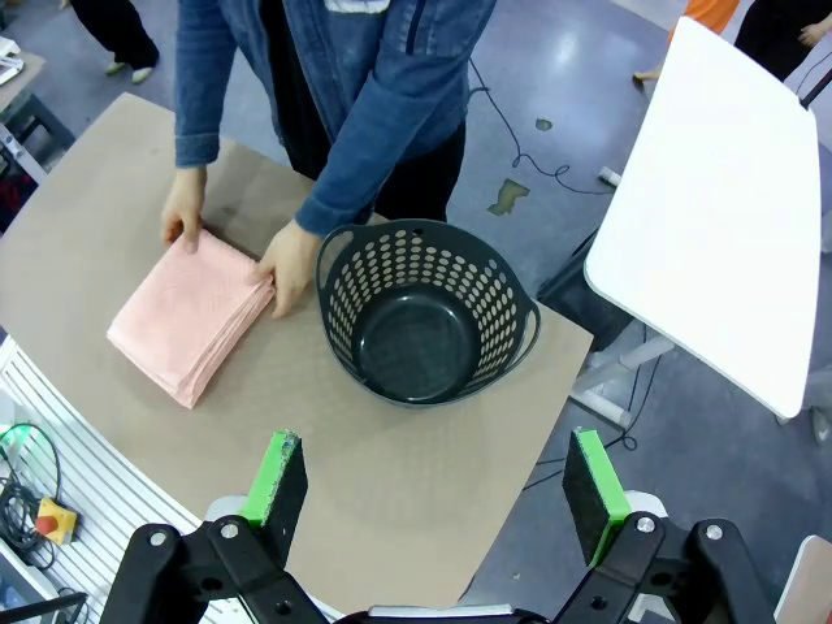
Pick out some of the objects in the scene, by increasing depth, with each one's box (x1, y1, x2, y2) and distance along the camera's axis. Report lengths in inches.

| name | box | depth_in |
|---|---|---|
| red emergency stop button | [35, 516, 58, 536] | 24.7 |
| white table | [0, 337, 251, 624] | 29.8 |
| dark green plastic basket | [316, 220, 541, 406] | 30.0 |
| white table | [572, 18, 820, 426] | 34.5 |

